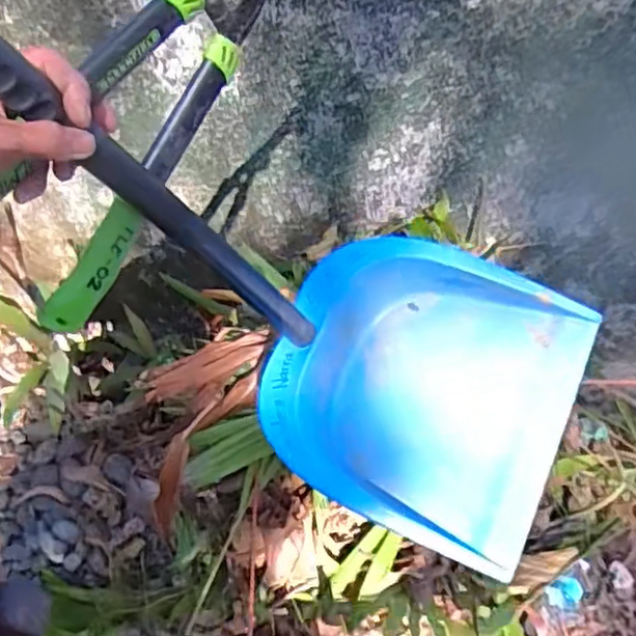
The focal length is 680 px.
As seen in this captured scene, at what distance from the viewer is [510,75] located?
1098 millimetres

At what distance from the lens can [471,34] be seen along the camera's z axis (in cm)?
105.1

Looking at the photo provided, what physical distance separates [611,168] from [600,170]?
17 mm

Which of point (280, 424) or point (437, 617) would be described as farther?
point (437, 617)

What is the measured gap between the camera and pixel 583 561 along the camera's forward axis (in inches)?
56.03

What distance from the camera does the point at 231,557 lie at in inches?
43.54

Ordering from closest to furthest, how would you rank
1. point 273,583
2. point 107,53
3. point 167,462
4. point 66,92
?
point 66,92 → point 107,53 → point 167,462 → point 273,583

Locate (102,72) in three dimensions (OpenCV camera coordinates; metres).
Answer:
(-0.148, -0.169, 0.442)

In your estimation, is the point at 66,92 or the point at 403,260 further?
the point at 403,260

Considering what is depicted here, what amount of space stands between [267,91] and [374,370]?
0.582m

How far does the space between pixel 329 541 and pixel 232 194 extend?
663 millimetres

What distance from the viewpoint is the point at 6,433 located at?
4.938 ft

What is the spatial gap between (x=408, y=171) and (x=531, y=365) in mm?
586

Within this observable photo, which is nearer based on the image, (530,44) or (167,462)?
(167,462)

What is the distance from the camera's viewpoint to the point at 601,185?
1229 mm

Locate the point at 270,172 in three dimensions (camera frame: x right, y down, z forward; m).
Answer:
(-0.093, -0.279, 1.286)

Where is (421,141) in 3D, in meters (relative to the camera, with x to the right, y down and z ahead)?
(0.177, -0.311, 1.207)

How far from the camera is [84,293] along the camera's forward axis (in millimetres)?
518

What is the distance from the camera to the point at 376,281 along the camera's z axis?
76.9cm

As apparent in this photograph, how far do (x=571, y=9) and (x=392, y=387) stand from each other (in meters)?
0.621

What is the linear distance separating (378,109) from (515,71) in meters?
0.220

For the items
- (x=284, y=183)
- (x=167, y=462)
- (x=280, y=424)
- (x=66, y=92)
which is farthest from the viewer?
(x=284, y=183)

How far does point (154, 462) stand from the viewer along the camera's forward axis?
1446 mm
